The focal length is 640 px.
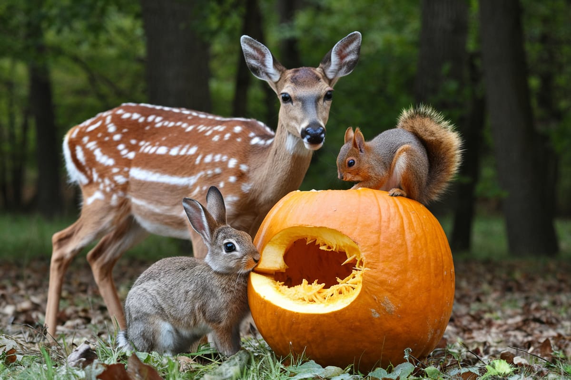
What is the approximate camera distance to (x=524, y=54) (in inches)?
414

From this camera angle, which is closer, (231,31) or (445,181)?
(445,181)

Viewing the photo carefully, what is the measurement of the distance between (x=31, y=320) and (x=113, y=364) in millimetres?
2918

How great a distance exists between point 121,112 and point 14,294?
2.32 m

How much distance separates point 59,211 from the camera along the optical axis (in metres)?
19.0

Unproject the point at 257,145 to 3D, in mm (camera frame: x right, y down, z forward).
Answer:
(-231, -364, 5223)

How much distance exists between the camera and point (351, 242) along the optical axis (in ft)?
12.1

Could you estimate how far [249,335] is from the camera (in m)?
5.18

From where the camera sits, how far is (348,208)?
3.70m

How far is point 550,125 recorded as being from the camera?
48.3 ft

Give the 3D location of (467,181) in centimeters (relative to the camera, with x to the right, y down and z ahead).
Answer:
(299, -14, 1049)

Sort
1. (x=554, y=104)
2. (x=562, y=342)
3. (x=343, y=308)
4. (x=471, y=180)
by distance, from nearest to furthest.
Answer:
1. (x=343, y=308)
2. (x=562, y=342)
3. (x=471, y=180)
4. (x=554, y=104)

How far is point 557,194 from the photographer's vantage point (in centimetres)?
2953

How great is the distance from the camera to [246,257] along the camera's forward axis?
3.78 metres

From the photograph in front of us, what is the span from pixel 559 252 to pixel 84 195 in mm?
8875

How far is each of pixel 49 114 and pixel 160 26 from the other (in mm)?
9926

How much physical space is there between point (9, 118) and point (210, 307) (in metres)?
26.3

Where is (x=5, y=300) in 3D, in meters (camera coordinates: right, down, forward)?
(-2.75, 1.08, 6.27)

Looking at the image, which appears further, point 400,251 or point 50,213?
point 50,213

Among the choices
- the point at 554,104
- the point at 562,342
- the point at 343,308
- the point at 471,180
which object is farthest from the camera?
the point at 554,104

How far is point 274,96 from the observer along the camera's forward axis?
21.0 ft

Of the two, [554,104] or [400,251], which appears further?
[554,104]

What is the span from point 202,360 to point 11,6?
33.3 ft
